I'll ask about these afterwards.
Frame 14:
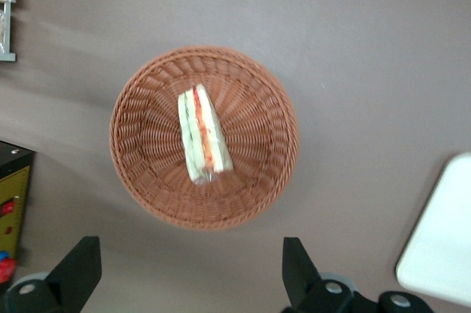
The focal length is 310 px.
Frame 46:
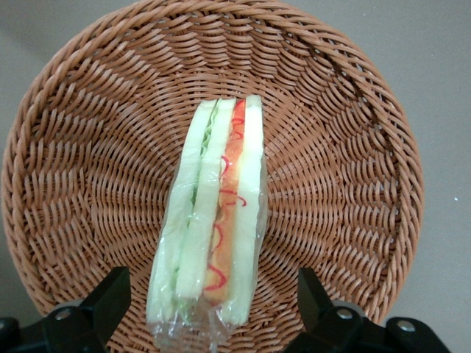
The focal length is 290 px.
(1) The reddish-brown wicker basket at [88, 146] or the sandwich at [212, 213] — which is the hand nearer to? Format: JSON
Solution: {"result": "sandwich"}
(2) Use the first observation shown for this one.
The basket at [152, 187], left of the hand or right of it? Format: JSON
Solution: {"result": "left"}
